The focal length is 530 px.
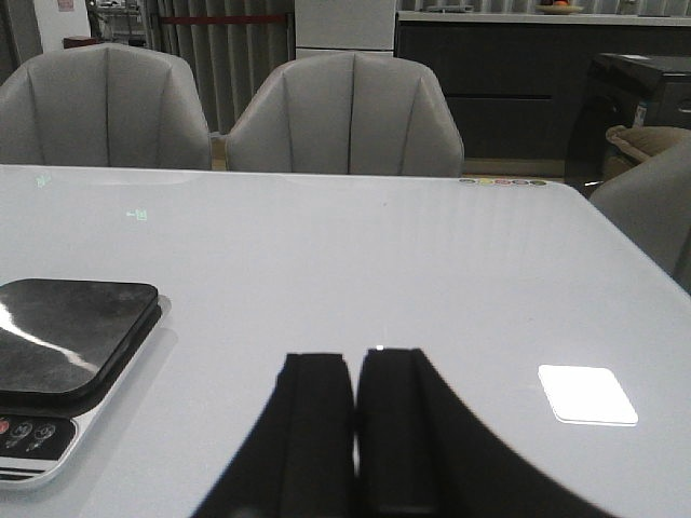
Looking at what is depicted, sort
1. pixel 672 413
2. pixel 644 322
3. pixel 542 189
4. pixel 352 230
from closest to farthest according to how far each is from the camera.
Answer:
pixel 672 413 → pixel 644 322 → pixel 352 230 → pixel 542 189

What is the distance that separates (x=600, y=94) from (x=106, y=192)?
69.84 inches

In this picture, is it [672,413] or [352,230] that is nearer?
[672,413]

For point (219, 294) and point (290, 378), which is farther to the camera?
point (219, 294)

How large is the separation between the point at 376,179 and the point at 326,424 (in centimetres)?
77.8

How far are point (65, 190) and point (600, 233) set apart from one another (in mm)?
737

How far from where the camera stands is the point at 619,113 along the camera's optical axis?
174.9cm

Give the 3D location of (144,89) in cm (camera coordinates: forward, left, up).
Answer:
(112.3, 41.6, 33.0)

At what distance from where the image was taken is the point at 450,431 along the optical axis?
0.269 feet

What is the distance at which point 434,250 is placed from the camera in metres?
0.615

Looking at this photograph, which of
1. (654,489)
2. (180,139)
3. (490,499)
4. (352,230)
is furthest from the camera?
(180,139)

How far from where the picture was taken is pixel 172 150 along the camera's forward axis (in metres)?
1.099

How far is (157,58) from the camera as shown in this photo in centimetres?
114.1

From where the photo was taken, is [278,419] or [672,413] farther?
[672,413]

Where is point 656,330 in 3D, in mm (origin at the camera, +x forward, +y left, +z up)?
(473, -277, -74)

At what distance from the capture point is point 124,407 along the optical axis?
0.372 meters

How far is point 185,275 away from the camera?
552 mm

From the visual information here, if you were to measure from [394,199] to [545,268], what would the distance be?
257 mm

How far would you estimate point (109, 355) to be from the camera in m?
0.367

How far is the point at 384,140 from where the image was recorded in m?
1.118

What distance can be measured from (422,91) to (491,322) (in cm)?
70.6

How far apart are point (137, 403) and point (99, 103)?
960mm

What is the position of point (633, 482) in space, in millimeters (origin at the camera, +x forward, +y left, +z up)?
(322, -175, -142)
